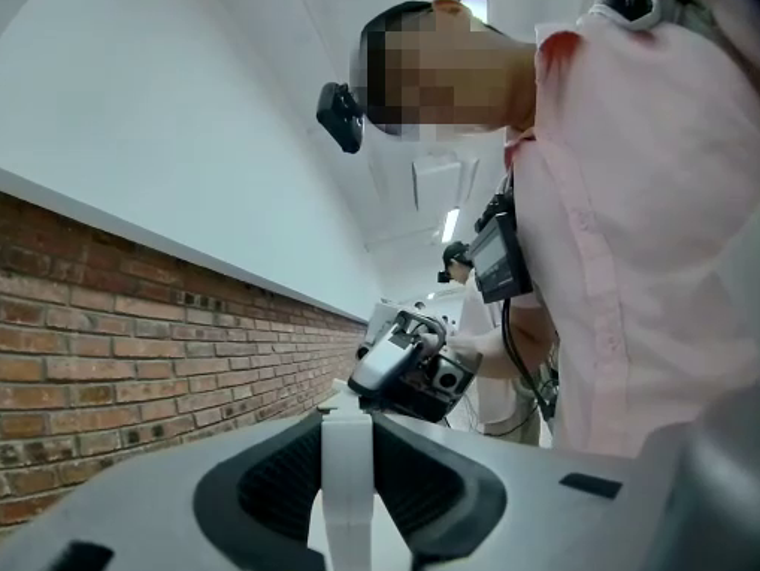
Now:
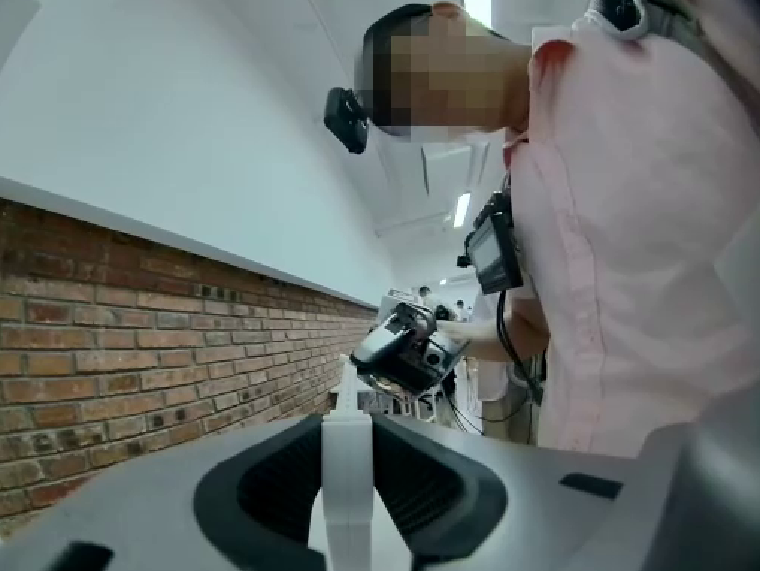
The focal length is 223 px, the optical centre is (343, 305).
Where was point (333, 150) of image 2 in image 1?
[325, 160]
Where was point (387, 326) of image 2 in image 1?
[391, 339]
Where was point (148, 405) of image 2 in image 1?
[123, 420]
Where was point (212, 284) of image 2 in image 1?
[196, 292]
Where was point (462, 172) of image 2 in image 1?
[451, 188]
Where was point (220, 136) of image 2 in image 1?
[212, 139]
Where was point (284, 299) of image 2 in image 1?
[271, 310]
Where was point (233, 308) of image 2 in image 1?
[217, 318]
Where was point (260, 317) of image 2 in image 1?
[246, 328]
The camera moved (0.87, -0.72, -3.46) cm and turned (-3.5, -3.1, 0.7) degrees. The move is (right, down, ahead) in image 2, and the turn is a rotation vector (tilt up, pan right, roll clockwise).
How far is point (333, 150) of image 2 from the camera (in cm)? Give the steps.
Same point in image 1: (325, 160)
Lens distortion: too large to triangulate
Estimated depth ≈ 216.1 cm
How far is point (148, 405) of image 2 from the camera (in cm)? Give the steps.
Same point in image 1: (123, 420)
Lens distortion: too large to triangulate
Estimated depth ≈ 47.5 cm
